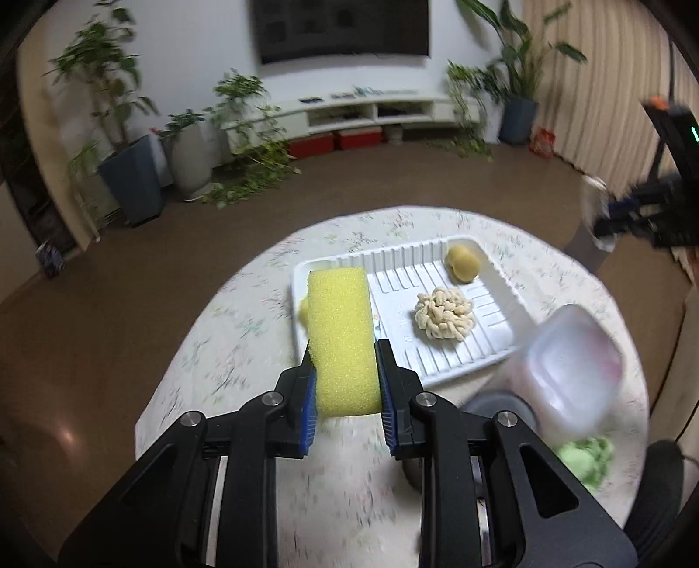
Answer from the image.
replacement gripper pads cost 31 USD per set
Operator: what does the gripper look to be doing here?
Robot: moving a sponge at the tray
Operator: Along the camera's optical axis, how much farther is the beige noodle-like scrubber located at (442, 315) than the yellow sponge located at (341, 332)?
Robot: 17.7 cm
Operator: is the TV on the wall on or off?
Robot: looks off, screen is dark
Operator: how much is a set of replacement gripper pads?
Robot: 31 USD
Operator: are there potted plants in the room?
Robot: yes
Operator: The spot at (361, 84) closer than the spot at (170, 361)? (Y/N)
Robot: N
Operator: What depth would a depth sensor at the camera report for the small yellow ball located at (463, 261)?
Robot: 33.9 cm
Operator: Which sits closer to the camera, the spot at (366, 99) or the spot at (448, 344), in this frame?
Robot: the spot at (448, 344)
